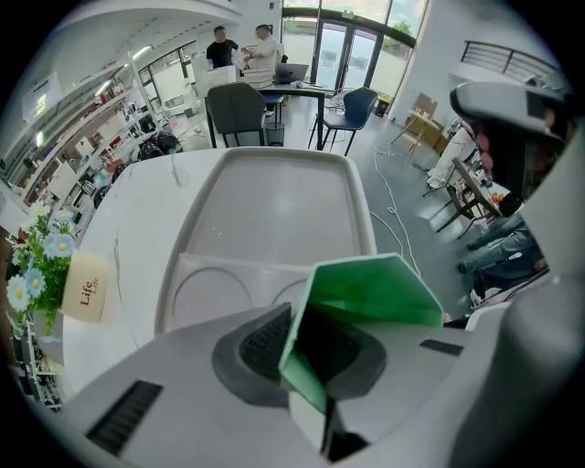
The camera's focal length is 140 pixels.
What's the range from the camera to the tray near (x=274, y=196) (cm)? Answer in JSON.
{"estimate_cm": 19}
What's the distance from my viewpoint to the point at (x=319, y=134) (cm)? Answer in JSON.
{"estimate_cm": 109}
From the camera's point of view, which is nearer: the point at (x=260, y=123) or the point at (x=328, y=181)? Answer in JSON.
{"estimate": "point at (x=328, y=181)"}
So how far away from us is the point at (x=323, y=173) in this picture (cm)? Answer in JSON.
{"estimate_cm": 21}
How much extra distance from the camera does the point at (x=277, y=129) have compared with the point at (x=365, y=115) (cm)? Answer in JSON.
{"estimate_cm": 38}
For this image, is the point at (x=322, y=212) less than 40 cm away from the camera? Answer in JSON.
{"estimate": true}
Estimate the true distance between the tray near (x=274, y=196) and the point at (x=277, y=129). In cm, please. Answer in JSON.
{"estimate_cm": 167}
